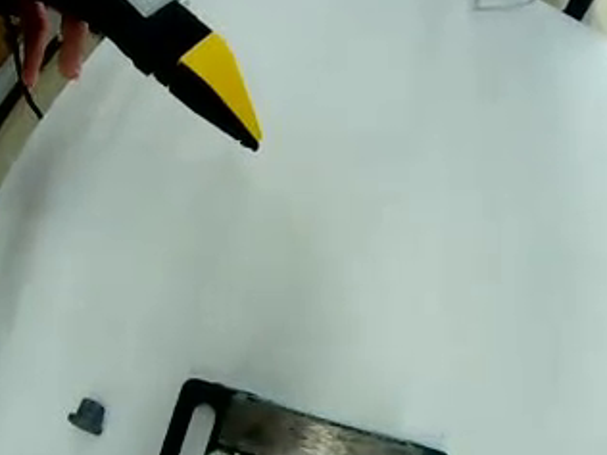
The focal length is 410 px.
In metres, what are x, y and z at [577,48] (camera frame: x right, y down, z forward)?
(0.312, -0.223, 0.359)

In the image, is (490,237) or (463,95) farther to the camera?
(463,95)

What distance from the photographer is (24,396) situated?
17.4cm

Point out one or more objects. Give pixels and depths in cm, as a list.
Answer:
- stopper (87, 413): 16.4 cm

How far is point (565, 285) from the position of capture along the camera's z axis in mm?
225

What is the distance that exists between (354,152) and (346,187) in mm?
27

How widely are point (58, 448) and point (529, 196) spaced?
13.02 inches

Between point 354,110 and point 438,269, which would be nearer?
point 438,269

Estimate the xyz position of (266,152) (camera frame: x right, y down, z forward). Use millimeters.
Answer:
(-22, -47, 250)

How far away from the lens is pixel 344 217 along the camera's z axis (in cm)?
23.3

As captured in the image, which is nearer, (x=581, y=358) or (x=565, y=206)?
(x=581, y=358)

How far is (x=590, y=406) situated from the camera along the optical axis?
190 millimetres

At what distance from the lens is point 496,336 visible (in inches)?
8.14

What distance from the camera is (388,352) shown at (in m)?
0.200

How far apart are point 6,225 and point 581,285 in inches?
15.16

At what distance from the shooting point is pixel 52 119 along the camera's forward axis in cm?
26.2

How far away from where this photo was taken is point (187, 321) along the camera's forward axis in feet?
0.657

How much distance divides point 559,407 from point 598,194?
0.172m
